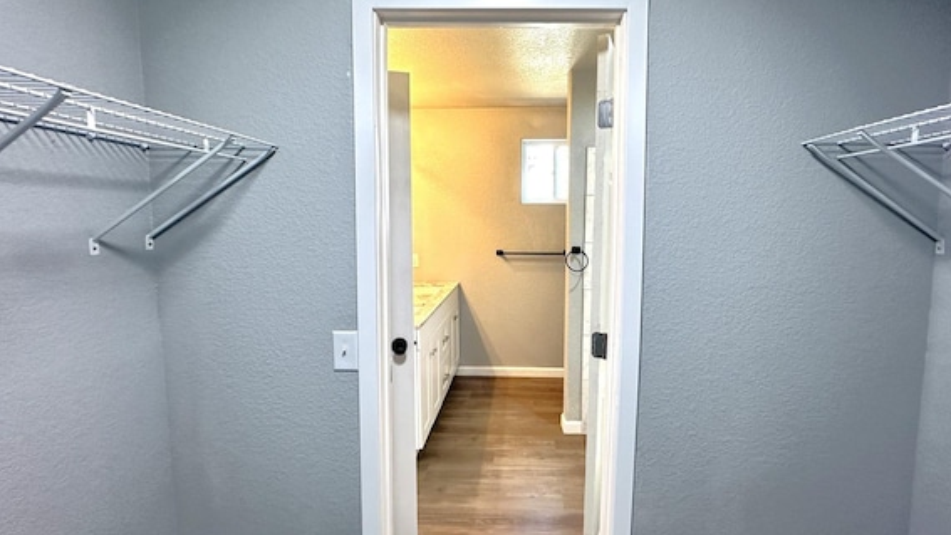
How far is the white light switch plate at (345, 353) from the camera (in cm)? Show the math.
Endpoints: (345, 330), (346, 371)
Real span ≈ 12.4 cm
Span in pixels = √((346 − 345)² + (371 − 330)²) = 41 px
Focal length ≈ 420 px
Depth = focal length × real span ÷ span in pixels = 420 × 12.4 ÷ 41 = 127.0 cm
